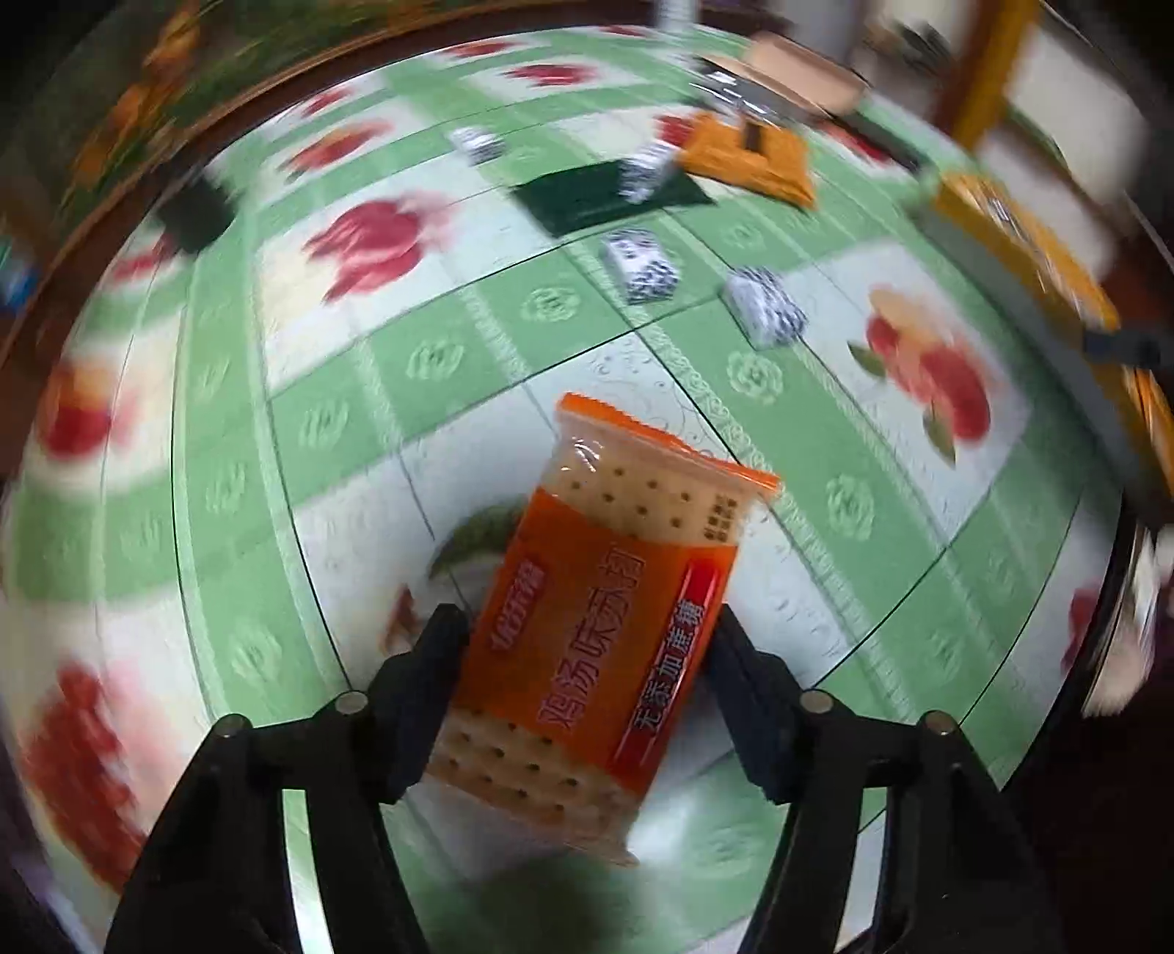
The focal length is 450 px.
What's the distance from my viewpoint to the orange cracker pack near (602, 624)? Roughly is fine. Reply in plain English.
10 centimeters, roughly.
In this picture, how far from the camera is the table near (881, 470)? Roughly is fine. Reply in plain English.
Close to 14 centimeters.
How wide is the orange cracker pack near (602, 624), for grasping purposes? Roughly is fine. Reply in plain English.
5 centimeters, roughly.
